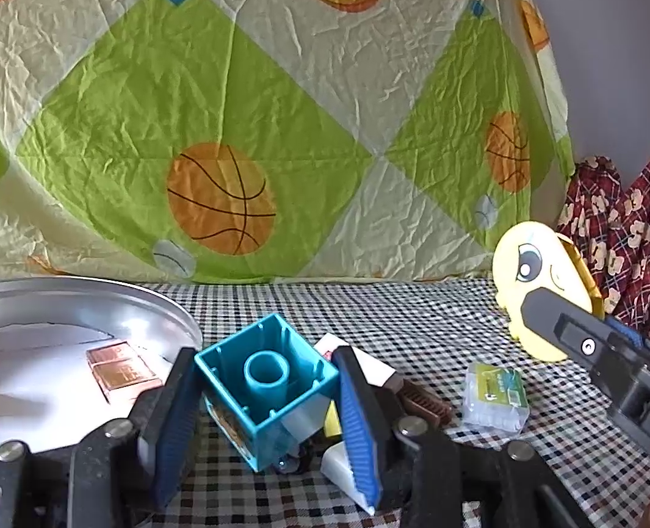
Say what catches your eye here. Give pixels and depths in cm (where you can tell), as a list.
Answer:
- clear box (495, 390)
- blue hollow toy brick (267, 387): 10.1 cm
- brown bar (426, 400): 26.8 cm
- white box (373, 368)
- yellow cartoon toy (547, 280): 13.8 cm
- copper-coloured block (120, 375): 22.7 cm

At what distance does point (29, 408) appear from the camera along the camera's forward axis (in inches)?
7.29

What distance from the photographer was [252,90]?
468 mm

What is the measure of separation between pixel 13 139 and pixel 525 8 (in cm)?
102.4

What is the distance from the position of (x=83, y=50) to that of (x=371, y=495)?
21.78 inches

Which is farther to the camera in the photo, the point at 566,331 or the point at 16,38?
the point at 16,38

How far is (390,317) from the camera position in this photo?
1.590 feet

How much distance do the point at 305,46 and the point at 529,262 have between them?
472mm

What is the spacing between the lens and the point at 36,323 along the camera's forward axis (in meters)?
0.277

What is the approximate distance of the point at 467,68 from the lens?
0.588 m

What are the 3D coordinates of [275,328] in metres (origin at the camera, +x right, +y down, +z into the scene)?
(-0.016, 0.021, 0.119)

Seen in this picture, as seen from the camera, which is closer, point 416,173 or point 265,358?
point 265,358

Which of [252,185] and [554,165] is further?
[554,165]

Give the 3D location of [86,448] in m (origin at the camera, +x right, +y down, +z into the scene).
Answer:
(-0.049, 0.041, 0.061)

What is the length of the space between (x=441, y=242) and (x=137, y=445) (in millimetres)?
629

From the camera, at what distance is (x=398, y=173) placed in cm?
58.1

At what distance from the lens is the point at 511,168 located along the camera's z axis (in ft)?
2.158

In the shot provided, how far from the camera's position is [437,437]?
7.6 cm
